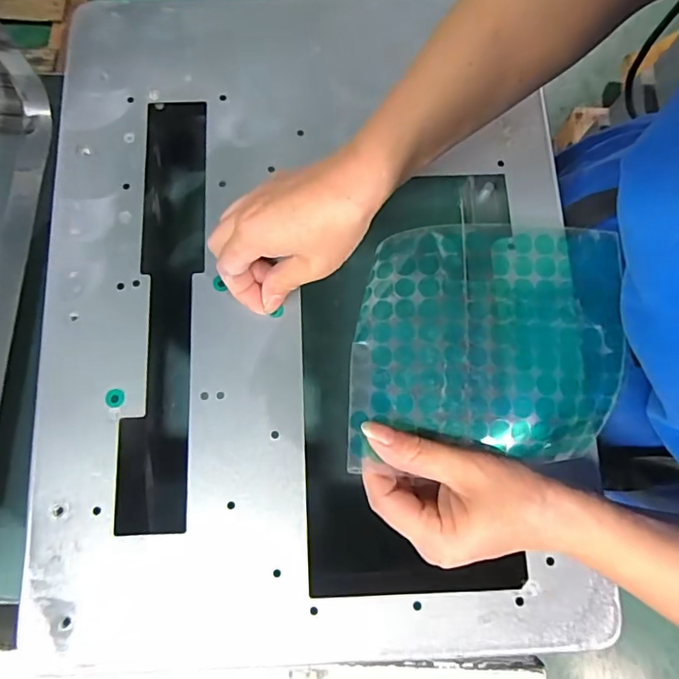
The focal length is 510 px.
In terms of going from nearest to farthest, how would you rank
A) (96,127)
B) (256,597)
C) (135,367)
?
(256,597) < (135,367) < (96,127)

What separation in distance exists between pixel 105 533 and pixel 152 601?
4.8 cm

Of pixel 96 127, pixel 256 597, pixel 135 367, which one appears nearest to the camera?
pixel 256 597

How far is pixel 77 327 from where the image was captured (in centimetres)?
32.6

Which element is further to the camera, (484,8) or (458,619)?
(458,619)

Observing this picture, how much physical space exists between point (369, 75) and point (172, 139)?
8.40 inches

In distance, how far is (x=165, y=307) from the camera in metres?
0.464

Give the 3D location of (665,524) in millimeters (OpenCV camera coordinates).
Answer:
(164, 93, 262)

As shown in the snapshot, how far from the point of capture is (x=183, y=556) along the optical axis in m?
0.299

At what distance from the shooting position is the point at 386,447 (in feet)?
0.842

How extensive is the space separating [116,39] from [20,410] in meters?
0.312

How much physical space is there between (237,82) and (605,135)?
0.962 feet

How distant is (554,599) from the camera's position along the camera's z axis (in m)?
0.301

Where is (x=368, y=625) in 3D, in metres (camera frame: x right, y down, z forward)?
(0.016, 0.164, 0.292)

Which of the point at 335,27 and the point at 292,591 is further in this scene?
the point at 335,27

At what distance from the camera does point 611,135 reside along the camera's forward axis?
0.410m

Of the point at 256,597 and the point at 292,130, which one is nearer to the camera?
the point at 256,597

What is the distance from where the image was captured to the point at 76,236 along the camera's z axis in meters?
0.339

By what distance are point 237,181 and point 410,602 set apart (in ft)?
0.954

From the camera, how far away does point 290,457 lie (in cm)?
31.4

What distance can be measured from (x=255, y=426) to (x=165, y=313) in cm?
19.7

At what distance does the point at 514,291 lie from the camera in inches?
11.20

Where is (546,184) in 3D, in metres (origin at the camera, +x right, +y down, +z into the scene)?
(0.143, -0.107, 0.359)
